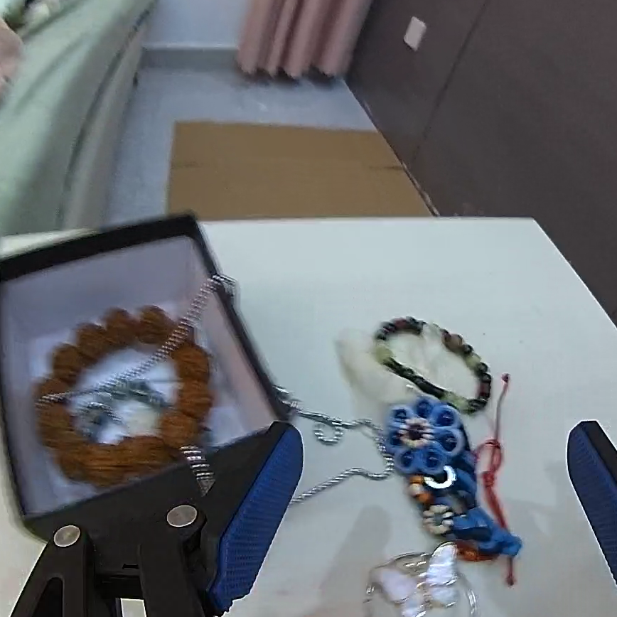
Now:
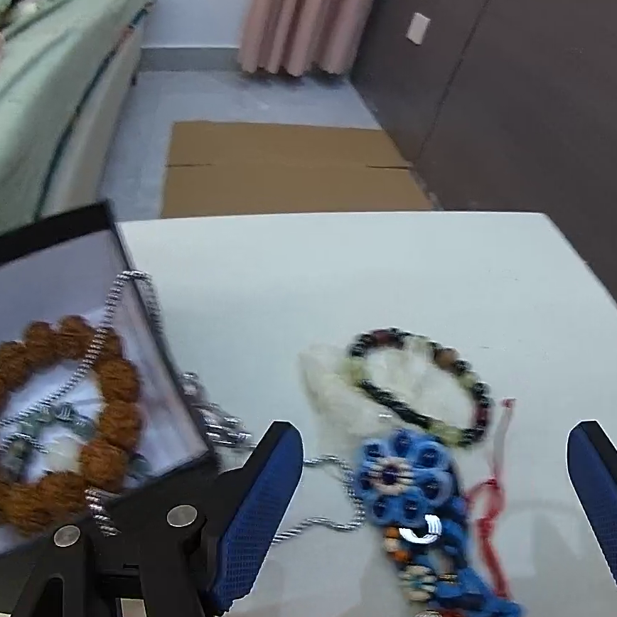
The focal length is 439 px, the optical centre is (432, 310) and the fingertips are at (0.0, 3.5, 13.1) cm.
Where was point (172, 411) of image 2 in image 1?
[239, 393]
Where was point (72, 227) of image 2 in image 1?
[152, 232]
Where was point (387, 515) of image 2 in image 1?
[413, 465]
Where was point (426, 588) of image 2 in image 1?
[446, 522]
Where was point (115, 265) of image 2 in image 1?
[195, 267]
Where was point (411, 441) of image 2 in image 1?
[431, 406]
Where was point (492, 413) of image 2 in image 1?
[492, 387]
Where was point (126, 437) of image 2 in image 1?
[200, 411]
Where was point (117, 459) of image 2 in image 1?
[194, 428]
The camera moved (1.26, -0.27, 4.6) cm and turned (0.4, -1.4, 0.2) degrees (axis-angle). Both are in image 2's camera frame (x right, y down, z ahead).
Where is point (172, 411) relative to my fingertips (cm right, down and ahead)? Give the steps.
In image 1: (239, 393)
Lens distortion: too large to triangulate
Depth by eye ≈ 12.8 cm
Right of the camera ≈ -8.9 cm
Down from the camera ≈ 3.5 cm
From the fingertips = (right, down, depth) − fingertips = (-8.9, 3.5, 12.8) − (0.0, 3.5, 13.1) = (-8.9, 0.0, -0.3) cm
If I closed now, would that point be between the fingertips? no
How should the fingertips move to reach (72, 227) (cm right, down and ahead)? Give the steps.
In image 1: (152, 232)
Lens distortion: too large to triangulate
Depth by eye ≈ 12.2 cm
Right of the camera ≈ -13.6 cm
Down from the camera ≈ -3.1 cm
From the fingertips = (right, down, depth) − fingertips = (-13.6, -3.1, 12.2) − (0.0, 3.5, 13.1) = (-13.6, -6.6, -0.9) cm
If I closed now, would that point be between the fingertips? no
